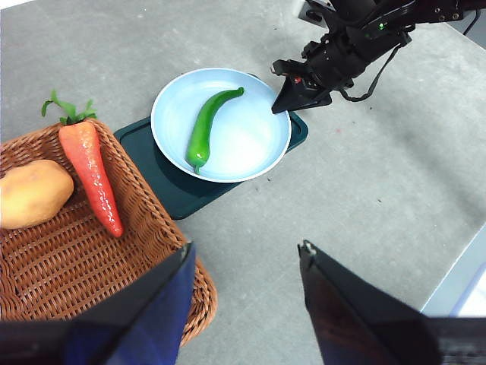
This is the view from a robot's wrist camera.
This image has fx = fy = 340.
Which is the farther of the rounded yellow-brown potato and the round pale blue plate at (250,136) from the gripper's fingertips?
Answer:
round pale blue plate
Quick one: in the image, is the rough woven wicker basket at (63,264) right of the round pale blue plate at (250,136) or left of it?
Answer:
left
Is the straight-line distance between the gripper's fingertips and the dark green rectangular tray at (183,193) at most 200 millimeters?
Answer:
nope
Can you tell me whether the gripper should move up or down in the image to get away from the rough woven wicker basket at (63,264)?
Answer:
up
